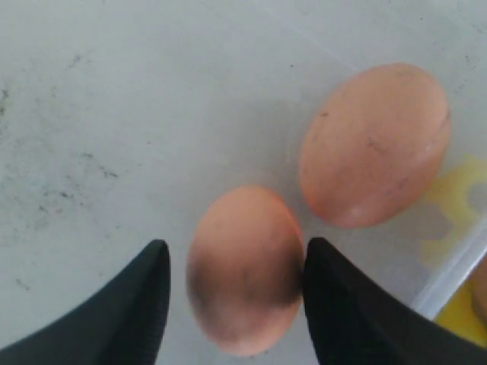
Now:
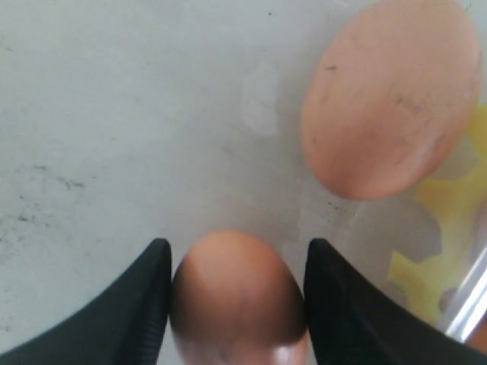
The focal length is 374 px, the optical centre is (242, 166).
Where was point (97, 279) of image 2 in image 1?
[188, 331]
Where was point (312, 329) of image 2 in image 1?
on the gripper
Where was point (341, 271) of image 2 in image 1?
on the gripper
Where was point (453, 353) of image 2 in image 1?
on the gripper
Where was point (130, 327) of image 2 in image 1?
on the gripper
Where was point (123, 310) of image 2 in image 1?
on the gripper
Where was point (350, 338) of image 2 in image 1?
on the gripper
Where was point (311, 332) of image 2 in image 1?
on the gripper
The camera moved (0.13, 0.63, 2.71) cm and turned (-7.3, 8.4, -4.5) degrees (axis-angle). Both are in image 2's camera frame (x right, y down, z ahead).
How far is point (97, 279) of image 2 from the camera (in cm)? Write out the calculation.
Same point in image 1: (188, 331)
Lens distortion: small
Corrected for the turn = (188, 331) rotated by (7.3, -8.4, 4.5) degrees = (123, 275)
Parallax in x = 123 - 97 = 26 px
Pixels from centre = 123 - 242 = -119 px
Depth = (focal length × move right - pixels from centre × move ahead) / parallax = (374 × 0.13 - (-119) × 2.71) / 26 = (48.62 - (-322.49)) / 26 = 371.11 / 26 = 14.3 cm
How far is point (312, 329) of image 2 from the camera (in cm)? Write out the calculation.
Same point in image 1: it moves with the camera, so can't triangulate
Estimated depth ≈ 10.9 cm
